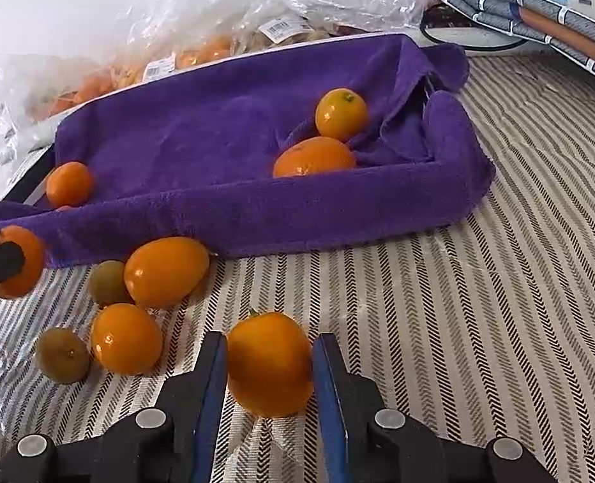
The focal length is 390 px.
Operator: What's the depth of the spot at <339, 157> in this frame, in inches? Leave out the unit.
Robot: 7.3
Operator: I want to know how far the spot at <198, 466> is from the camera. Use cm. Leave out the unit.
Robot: 6.6
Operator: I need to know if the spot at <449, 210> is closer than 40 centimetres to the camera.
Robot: yep
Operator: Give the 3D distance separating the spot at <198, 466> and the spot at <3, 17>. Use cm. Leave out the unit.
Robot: 71.7
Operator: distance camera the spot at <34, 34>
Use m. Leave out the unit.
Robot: 0.460
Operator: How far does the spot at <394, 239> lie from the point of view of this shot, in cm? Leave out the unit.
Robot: 18.3
